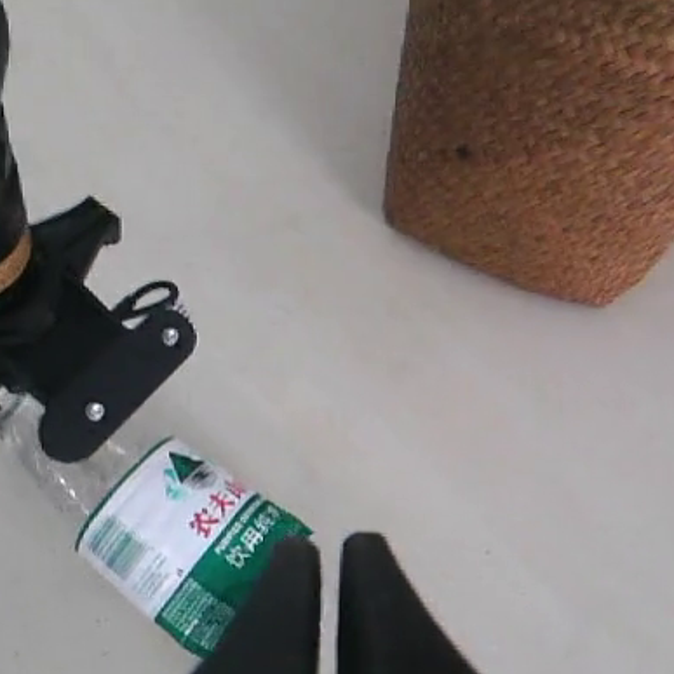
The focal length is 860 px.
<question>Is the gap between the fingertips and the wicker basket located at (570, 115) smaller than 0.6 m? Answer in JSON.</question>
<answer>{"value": true}</answer>
